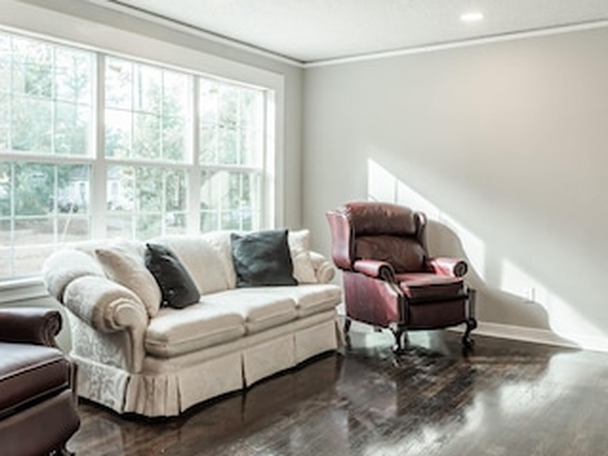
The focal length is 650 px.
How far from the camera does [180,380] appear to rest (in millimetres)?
3332

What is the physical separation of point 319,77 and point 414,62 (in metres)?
0.96

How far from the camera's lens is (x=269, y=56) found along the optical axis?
5.88m

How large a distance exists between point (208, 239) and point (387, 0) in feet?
6.62

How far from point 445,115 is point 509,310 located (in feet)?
5.48

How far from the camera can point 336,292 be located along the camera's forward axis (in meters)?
4.70

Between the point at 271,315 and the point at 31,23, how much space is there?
226 centimetres

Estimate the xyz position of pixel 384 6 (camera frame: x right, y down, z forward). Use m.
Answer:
(0.53, -1.51, 4.48)

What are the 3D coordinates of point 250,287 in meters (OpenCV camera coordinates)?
(-0.39, 0.41, 4.55)

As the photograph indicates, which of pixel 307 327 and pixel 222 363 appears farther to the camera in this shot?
pixel 307 327

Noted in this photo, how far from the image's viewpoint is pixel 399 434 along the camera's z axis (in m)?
3.23

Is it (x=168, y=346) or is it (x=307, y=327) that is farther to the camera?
(x=307, y=327)

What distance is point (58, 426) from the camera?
2.51 meters

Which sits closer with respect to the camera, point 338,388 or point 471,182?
point 338,388

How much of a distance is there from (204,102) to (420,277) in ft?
7.18

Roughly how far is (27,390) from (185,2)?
2908 mm

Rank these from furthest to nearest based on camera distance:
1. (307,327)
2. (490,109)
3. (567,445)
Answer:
(490,109) → (307,327) → (567,445)

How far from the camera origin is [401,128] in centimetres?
585

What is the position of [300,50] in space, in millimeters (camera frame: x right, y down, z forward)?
(-49, -1598, 5835)

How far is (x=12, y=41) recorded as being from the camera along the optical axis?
363cm

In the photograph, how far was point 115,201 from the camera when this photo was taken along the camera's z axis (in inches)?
172

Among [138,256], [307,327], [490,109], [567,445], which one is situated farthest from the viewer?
[490,109]

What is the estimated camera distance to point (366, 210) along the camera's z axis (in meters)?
5.33
